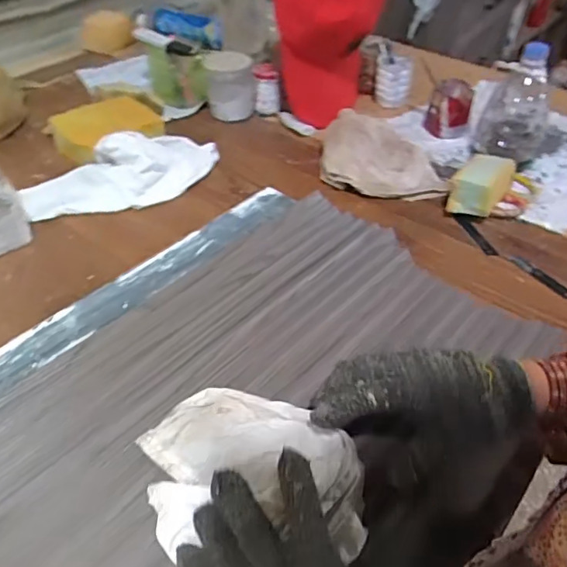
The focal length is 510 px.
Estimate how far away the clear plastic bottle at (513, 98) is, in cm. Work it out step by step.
Endpoints: (545, 43), (499, 156)
Physical size ≈ 18.8 cm
Size in pixels = √((545 − 499)² + (156 − 43)²) = 122 px
Depth = focal length × physical size ÷ size in pixels = 510 × 18.8 ÷ 122 = 78.6 cm
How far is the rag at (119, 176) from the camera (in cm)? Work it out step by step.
Endpoints: (21, 190), (218, 162)
Physical size ≈ 28.6 cm
Size in pixels = √((218 − 21)² + (190 − 162)²) = 199 px
Depth = focal length × physical size ÷ size in pixels = 510 × 28.6 ÷ 199 = 73.3 cm
